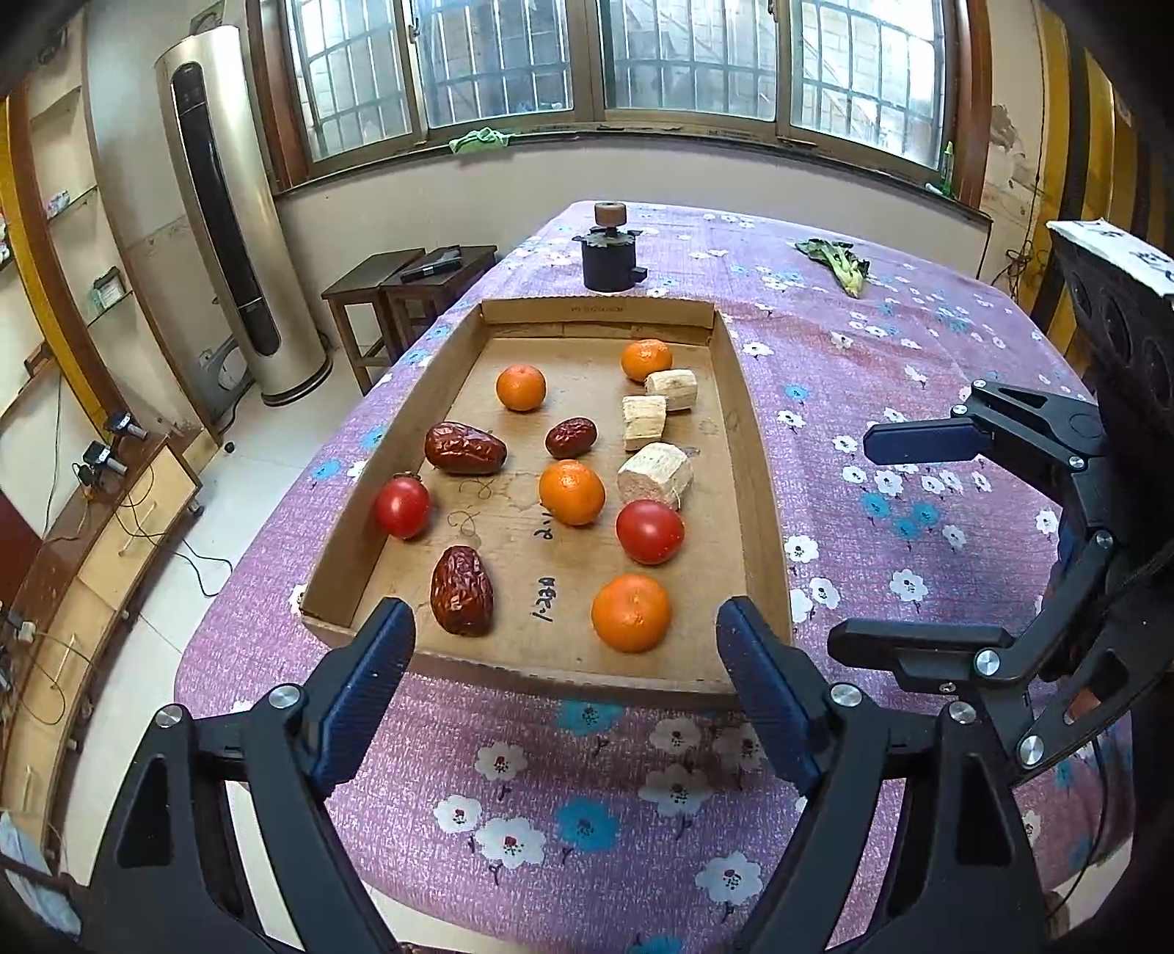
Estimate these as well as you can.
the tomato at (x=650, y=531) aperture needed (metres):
0.032
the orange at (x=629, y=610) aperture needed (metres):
0.034
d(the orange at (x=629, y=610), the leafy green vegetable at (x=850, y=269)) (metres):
0.544
